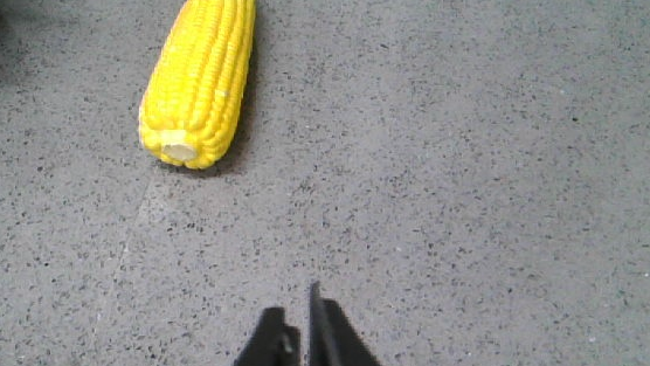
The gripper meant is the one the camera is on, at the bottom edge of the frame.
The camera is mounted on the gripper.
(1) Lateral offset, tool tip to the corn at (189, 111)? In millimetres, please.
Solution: 55 mm left
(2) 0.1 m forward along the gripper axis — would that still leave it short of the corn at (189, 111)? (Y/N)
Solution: Y
